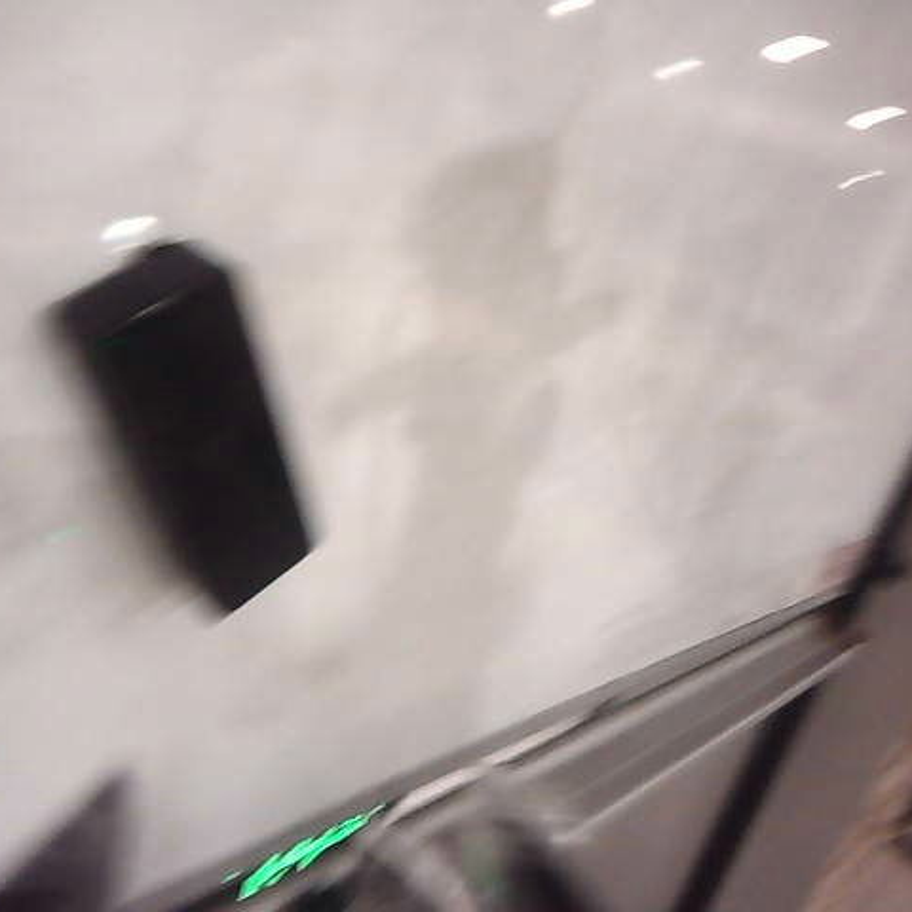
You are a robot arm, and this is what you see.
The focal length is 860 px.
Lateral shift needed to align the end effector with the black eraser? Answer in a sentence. With respect to the gripper tips, the lateral displacement of the black eraser is 52 mm to the left.
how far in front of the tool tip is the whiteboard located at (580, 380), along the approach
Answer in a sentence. The forward distance from the fingertips along the approach axis to the whiteboard is 343 mm.
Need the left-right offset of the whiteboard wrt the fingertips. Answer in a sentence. The TCP must translate sideways to align with the whiteboard, by 105 mm to the right.
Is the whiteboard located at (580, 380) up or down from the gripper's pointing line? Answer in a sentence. For pointing at the whiteboard located at (580, 380), the required vertical shift in the gripper frame is down.
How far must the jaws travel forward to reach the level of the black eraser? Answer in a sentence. The along-axis distance from the fingertips to the black eraser works out to 162 mm.
